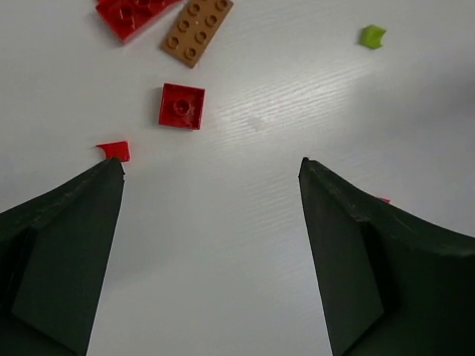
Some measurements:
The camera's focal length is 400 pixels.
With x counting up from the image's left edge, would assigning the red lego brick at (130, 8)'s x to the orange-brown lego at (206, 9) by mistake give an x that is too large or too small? Too small.
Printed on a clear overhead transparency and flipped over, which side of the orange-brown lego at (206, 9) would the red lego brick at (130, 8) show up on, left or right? Right.
